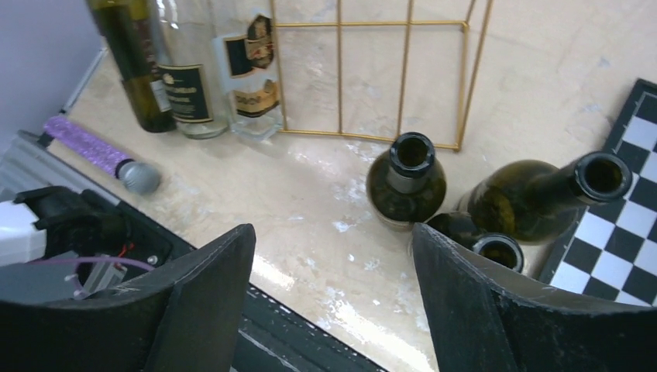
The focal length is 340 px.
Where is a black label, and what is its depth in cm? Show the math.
Location: (184, 77)
Edge pixels: (180, 66), (193, 123)
Apparent size = sqrt((193 - 180)**2 + (123 - 66)**2) = 58 px
Real size ~ 7.7 cm
Distance = focal length * real size / apparent size = 340 * 7.7 / 58 = 45.1 cm
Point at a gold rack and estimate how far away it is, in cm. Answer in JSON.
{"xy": [464, 98], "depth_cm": 49.7}
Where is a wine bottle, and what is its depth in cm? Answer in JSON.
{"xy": [144, 104], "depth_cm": 49.3}
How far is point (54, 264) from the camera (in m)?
0.557
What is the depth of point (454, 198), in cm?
47.5
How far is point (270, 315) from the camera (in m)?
0.489
